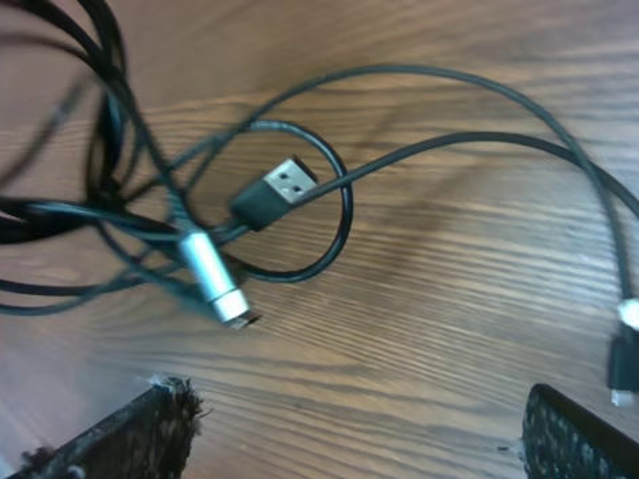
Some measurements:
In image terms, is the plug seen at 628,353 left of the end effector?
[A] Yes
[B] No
B
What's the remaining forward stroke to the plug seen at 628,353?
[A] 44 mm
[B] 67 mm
B
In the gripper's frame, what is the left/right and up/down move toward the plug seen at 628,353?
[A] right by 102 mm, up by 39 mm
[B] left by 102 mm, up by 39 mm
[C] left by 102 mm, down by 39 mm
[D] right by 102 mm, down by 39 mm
D
